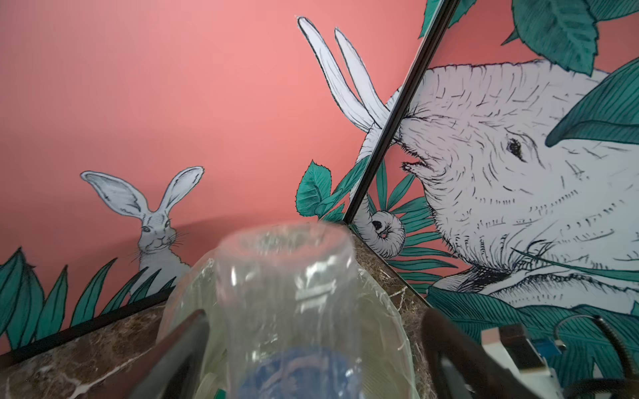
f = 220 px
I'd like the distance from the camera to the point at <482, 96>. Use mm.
581

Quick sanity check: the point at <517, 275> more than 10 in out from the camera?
yes

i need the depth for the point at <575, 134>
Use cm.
47.5

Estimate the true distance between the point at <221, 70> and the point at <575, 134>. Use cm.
71.8

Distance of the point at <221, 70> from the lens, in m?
0.364

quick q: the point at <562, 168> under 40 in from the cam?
yes

